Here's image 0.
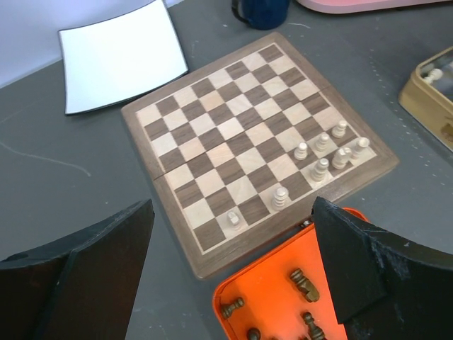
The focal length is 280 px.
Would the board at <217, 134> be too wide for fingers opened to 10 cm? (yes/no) Yes
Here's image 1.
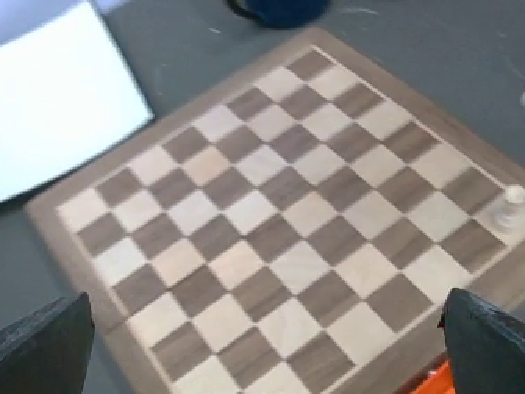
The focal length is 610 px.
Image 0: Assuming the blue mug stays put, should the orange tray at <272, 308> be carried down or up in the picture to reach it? up
